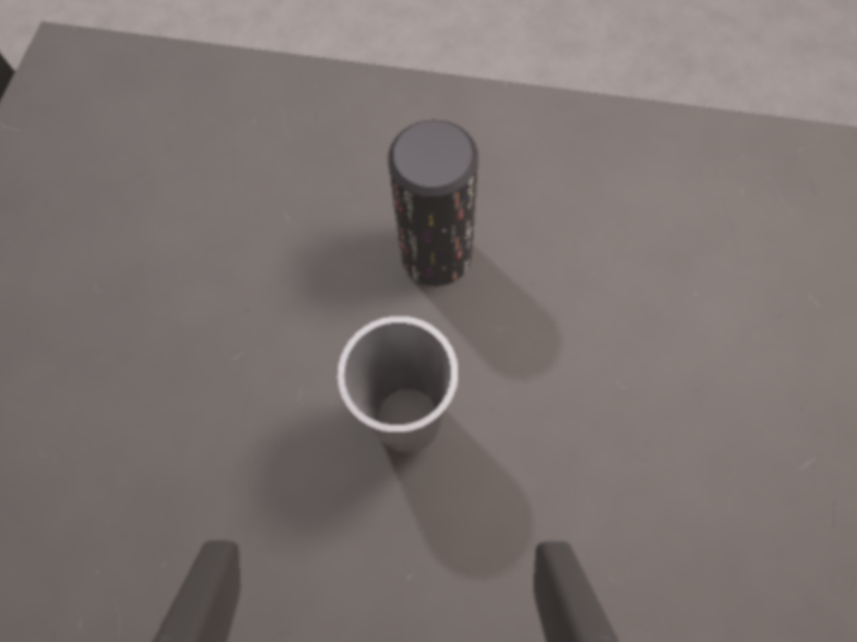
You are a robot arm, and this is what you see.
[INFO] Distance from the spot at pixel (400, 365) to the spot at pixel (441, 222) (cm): 9.5 centimeters
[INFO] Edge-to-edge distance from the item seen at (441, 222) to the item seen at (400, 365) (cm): 6.6 centimeters
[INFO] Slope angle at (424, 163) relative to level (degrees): 0 deg
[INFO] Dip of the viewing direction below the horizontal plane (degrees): 69 deg
